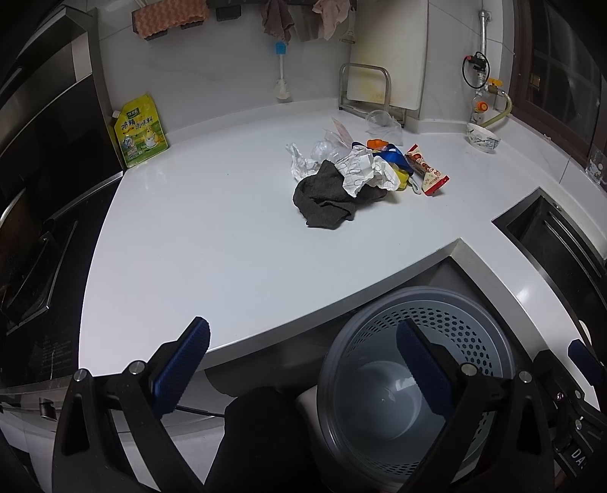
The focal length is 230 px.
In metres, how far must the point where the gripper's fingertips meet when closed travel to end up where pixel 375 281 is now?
0.109

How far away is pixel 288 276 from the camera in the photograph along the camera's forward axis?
222mm

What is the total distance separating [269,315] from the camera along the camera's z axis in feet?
0.640

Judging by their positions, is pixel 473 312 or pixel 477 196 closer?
pixel 473 312

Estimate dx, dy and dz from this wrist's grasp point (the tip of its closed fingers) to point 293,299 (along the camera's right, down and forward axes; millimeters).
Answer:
(-9, 6, 74)

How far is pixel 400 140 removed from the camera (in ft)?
1.439

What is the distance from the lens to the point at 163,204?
1.047 ft

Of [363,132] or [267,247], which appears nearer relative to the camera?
[267,247]

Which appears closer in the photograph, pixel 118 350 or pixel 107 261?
pixel 118 350

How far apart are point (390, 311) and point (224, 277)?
0.216 m

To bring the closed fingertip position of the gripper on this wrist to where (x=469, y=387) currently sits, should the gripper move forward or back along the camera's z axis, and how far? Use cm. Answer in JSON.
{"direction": "back", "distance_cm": 7.8}

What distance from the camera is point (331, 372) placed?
0.734ft

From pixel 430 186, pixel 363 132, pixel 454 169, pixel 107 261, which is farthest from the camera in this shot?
pixel 363 132

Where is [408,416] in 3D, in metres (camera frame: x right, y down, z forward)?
(0.208, 0.325, 0.345)

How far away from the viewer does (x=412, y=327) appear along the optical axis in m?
0.096

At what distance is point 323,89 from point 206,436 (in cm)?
121.8

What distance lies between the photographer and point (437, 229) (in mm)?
263

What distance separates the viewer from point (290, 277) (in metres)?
0.221

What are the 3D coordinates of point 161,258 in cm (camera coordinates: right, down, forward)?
(-17.0, 0.5, 24.2)

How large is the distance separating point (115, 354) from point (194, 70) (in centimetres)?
63.2

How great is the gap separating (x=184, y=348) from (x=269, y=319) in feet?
0.380

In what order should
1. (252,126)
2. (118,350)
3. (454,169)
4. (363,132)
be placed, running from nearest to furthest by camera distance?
1. (118,350)
2. (454,169)
3. (363,132)
4. (252,126)

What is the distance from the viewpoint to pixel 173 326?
0.607ft

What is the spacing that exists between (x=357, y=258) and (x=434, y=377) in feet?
0.567

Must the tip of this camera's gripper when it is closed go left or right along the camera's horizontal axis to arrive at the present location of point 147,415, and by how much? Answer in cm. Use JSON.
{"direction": "left", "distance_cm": 4.4}

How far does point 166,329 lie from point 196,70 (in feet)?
1.996

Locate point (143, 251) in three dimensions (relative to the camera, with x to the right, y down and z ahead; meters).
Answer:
(-0.209, -0.004, 0.250)
